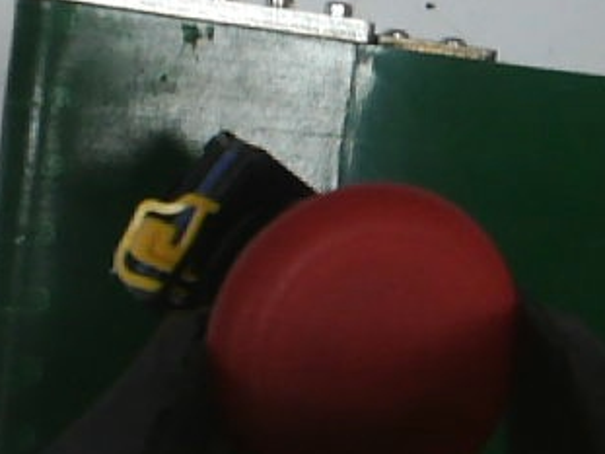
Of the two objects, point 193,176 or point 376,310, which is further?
point 193,176

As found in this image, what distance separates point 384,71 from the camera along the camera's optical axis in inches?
8.77

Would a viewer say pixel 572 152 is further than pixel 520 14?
No

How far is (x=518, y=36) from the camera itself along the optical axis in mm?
305

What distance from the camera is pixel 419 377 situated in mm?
116

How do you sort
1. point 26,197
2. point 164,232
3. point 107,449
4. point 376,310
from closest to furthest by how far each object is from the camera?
1. point 107,449
2. point 376,310
3. point 164,232
4. point 26,197

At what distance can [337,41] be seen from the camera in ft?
0.720

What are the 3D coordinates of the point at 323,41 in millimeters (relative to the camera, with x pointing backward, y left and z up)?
(-219, -5, 43)

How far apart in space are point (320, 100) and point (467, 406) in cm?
11.4

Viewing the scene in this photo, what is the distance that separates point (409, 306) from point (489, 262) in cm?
1.3

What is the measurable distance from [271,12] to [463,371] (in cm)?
12.0

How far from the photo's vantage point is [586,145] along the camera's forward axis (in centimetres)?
23.7

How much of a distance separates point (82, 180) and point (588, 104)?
124 mm

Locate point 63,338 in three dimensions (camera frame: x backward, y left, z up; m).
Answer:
(-0.215, 0.052, -0.024)

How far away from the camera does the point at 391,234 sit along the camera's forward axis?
0.117 meters

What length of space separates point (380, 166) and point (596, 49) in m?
0.126

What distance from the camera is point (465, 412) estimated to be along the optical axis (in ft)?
0.392

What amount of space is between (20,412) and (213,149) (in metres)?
0.080

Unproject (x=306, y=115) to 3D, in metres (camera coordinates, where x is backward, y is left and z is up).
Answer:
(-0.220, -0.001, 0.026)

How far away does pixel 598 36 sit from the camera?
0.311 meters

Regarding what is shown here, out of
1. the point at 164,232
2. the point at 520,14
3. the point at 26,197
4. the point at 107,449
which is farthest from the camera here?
the point at 520,14

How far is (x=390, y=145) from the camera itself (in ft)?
0.738
